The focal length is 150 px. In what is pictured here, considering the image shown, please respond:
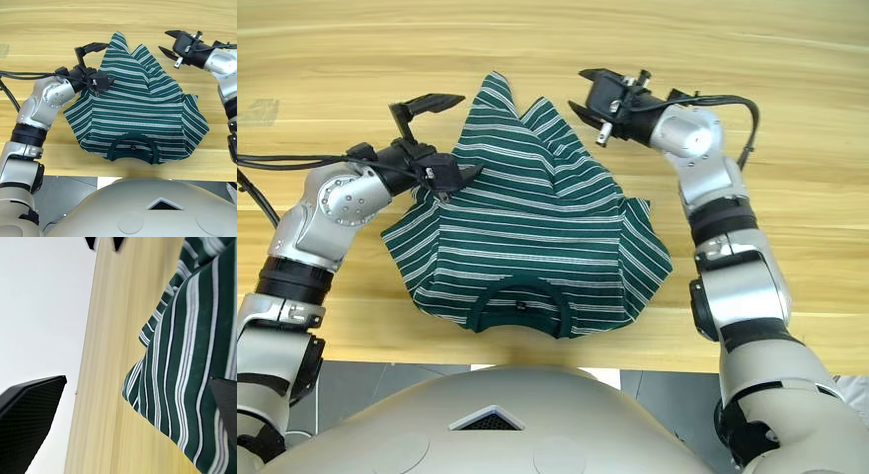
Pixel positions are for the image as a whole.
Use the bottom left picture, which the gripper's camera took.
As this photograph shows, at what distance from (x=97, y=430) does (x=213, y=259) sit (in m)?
0.389

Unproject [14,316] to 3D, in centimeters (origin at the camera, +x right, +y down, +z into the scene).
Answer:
(-42.7, -16.0, 67.0)

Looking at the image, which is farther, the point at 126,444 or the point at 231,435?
the point at 126,444

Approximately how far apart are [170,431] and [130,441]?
3.74 inches

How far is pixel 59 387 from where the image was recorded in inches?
3.52

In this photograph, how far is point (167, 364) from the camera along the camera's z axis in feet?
0.566

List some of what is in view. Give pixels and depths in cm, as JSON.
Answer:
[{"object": "striped cloth", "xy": [208, 335], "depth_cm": 13.0}]

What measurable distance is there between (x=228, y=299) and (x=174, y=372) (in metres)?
0.082

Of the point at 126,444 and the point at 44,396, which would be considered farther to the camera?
the point at 126,444

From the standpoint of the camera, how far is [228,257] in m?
0.120

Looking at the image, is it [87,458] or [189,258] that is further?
[87,458]

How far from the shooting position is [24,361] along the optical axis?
0.658 metres

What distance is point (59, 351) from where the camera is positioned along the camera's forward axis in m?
0.721

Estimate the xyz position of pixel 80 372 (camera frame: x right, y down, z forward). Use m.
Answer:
(-0.180, 0.083, 0.733)

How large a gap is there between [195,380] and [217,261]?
0.351ft

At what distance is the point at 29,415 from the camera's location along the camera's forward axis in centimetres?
6.5

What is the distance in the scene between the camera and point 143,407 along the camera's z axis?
0.210m

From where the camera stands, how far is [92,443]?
392 mm
